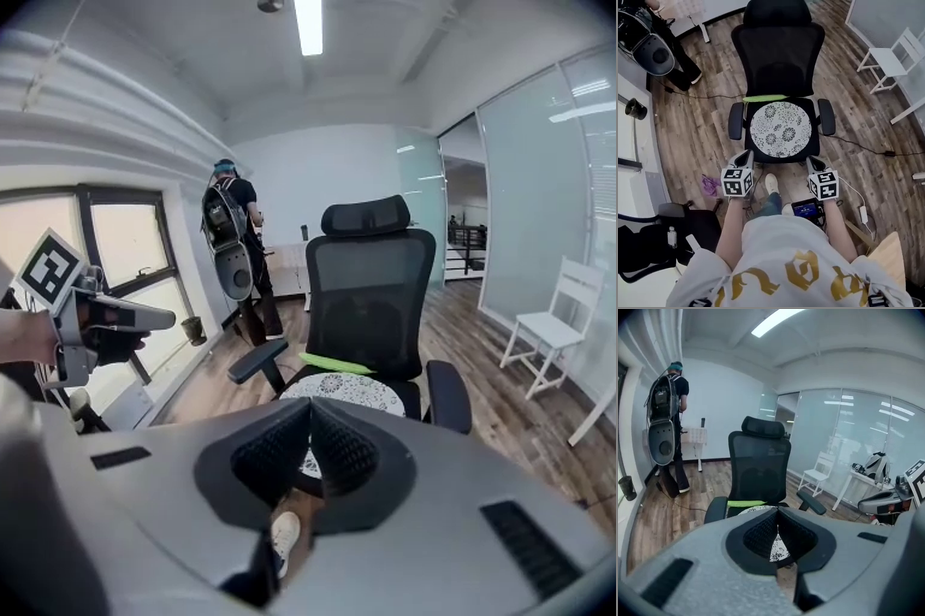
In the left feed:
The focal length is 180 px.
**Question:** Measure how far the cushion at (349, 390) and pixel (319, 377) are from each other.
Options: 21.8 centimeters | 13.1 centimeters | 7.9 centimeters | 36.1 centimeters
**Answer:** 13.1 centimeters

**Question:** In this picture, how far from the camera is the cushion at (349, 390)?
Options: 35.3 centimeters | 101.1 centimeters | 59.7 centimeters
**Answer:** 59.7 centimeters

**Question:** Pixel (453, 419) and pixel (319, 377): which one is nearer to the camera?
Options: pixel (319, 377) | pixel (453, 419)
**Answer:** pixel (453, 419)

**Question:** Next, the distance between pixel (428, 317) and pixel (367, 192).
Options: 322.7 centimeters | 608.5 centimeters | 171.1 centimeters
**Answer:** 171.1 centimeters

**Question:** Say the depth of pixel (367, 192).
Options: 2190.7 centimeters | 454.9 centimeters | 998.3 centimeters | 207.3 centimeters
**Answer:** 207.3 centimeters

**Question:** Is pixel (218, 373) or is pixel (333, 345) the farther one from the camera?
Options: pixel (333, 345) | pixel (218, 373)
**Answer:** pixel (218, 373)

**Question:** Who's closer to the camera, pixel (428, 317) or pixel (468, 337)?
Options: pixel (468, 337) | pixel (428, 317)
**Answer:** pixel (468, 337)

